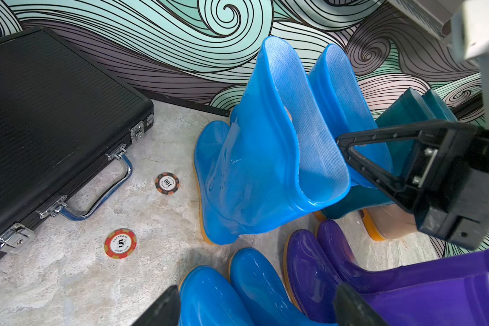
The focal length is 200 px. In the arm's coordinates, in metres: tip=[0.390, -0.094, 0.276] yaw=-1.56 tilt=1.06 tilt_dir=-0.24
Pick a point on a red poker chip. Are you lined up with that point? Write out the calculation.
Red poker chip: pixel (120, 246)
Going straight down, the gripper lands at: (191, 299)
Error right in the picture ~ -0.107 m
Error up in the picture ~ 0.063 m
Picture right, in the arm's axes = (cos(yaw), sin(yaw)) = (cos(-1.56), sin(-1.56)) = (0.011, -1.000)
Picture up, in the arm's axes = (-sin(yaw), cos(yaw)) = (1.000, 0.011)
Move = error right * picture right + error up * picture up = -0.107 * (0.011, -1.000) + 0.063 * (1.000, 0.011) = (0.062, 0.108) m
Target = tip + move = (0.390, -0.094) + (0.062, 0.108) = (0.452, 0.014) m
Length of the move = sqrt(0.062**2 + 0.108**2) = 0.125 m
Lined up (within 0.02 m)? 0.125 >= 0.02, so no
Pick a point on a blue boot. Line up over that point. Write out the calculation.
Blue boot: pixel (271, 168)
Going straight down, the gripper lands at: (191, 299)
Error right in the picture ~ 0.026 m
Error up in the picture ~ 0.090 m
Picture right, in the arm's axes = (cos(yaw), sin(yaw)) = (cos(-1.56), sin(-1.56)) = (0.011, -1.000)
Picture up, in the arm's axes = (-sin(yaw), cos(yaw)) = (1.000, 0.011)
Move = error right * picture right + error up * picture up = 0.026 * (0.011, -1.000) + 0.090 * (1.000, 0.011) = (0.090, -0.025) m
Target = tip + move = (0.390, -0.094) + (0.090, -0.025) = (0.480, -0.119) m
Length of the move = sqrt(0.090**2 + (-0.025)**2) = 0.093 m
Already lined up (within 0.02 m)? 0.093 >= 0.02, so no
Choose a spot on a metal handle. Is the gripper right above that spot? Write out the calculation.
Metal handle: pixel (58, 207)
Going straight down, the gripper lands at: (191, 299)
Error right in the picture ~ -0.184 m
Error up in the picture ~ 0.096 m
Picture right, in the arm's axes = (cos(yaw), sin(yaw)) = (cos(-1.56), sin(-1.56)) = (0.011, -1.000)
Picture up, in the arm's axes = (-sin(yaw), cos(yaw)) = (1.000, 0.011)
Move = error right * picture right + error up * picture up = -0.184 * (0.011, -1.000) + 0.096 * (1.000, 0.011) = (0.094, 0.185) m
Target = tip + move = (0.390, -0.094) + (0.094, 0.185) = (0.484, 0.091) m
Length of the move = sqrt(0.094**2 + 0.185**2) = 0.208 m
Lined up (within 0.02 m)? 0.208 >= 0.02, so no
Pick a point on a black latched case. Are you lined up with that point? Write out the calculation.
Black latched case: pixel (58, 113)
Going straight down, the gripper lands at: (191, 299)
Error right in the picture ~ -0.220 m
Error up in the picture ~ 0.210 m
Picture right, in the arm's axes = (cos(yaw), sin(yaw)) = (cos(-1.56), sin(-1.56)) = (0.011, -1.000)
Picture up, in the arm's axes = (-sin(yaw), cos(yaw)) = (1.000, 0.011)
Move = error right * picture right + error up * picture up = -0.220 * (0.011, -1.000) + 0.210 * (1.000, 0.011) = (0.208, 0.222) m
Target = tip + move = (0.390, -0.094) + (0.208, 0.222) = (0.598, 0.128) m
Length of the move = sqrt(0.208**2 + 0.222**2) = 0.304 m
Lined up (within 0.02 m)? 0.304 >= 0.02, so no
